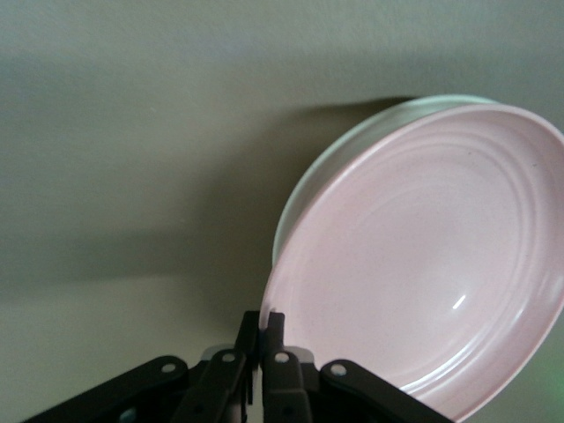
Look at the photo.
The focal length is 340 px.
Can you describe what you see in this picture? A black gripper is at the rim of a shallow pink dish, with a pale greenish-white dish partly hidden behind it on a plain light surface.
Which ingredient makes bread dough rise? Yeast
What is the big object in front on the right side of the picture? A shallow pink plate
How much distance separates the camera from pixel 218,48? No need to be exact. Reply in plain English. The distance from the camera to pixel 218,48 is 18 centimeters.
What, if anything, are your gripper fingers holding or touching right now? My fingers are at the rim of the pink plate.
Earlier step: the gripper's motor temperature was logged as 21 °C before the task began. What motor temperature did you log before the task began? The motor temperature I logged was 21 °C.
